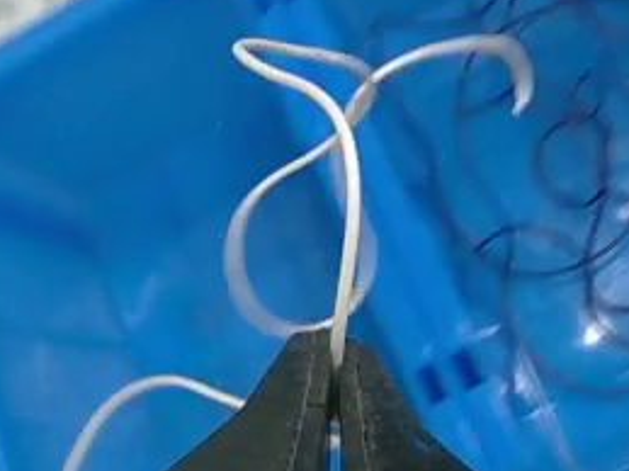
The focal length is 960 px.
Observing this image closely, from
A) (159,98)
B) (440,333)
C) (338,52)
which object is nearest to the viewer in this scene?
(440,333)

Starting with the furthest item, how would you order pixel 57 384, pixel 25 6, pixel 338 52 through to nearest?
pixel 25 6 → pixel 57 384 → pixel 338 52

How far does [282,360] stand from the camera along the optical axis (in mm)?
131

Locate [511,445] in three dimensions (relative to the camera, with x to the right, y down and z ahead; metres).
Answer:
(0.054, 0.057, 0.257)

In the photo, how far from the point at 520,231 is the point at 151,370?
0.168 metres

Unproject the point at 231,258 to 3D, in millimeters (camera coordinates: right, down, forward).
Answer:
(-35, 10, 411)

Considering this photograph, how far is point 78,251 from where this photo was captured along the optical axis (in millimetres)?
417

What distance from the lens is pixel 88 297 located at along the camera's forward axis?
0.406m

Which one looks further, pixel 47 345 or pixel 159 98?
pixel 159 98

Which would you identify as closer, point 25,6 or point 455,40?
point 455,40

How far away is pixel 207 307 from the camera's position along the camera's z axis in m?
0.413

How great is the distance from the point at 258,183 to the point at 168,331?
0.075 m

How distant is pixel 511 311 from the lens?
371mm

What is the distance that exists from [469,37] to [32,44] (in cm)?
17.1

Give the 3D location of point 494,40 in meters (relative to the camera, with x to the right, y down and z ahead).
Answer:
(0.074, -0.080, 0.389)

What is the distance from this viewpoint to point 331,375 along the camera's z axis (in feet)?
0.411

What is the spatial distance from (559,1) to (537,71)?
0.031 m

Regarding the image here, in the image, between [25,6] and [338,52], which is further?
[25,6]

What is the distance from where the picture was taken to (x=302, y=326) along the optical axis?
0.388 m

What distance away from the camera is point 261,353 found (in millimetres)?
401

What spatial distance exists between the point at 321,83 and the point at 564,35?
5.26 inches

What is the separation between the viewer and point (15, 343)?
0.343 m

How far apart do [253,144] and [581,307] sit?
15.6 cm
